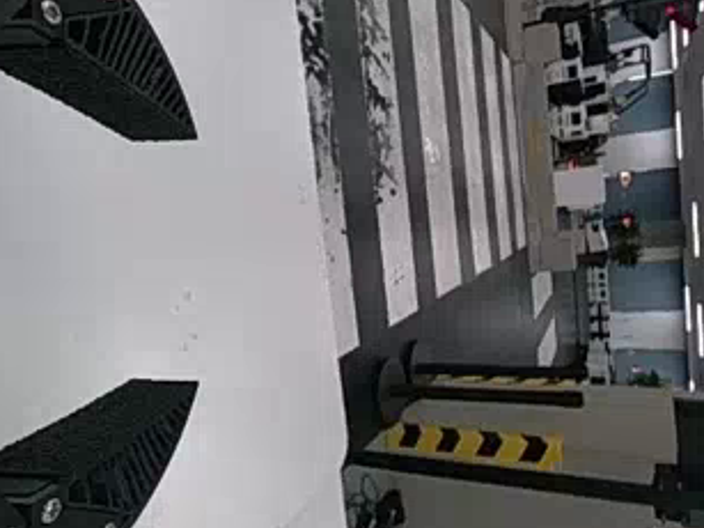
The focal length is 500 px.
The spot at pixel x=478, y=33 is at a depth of 4.481 m.
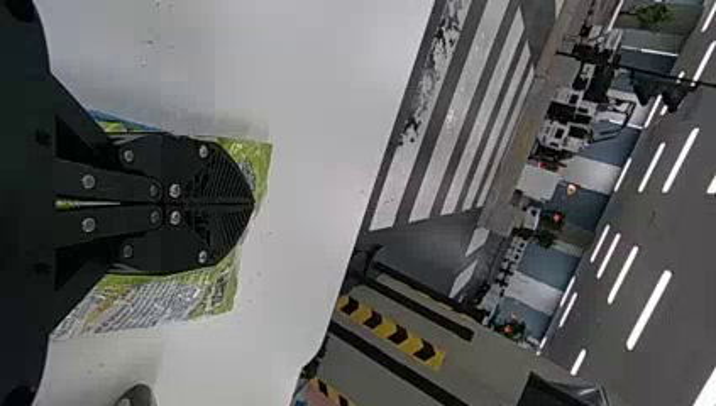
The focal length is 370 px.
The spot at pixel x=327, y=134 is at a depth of 0.436 m.
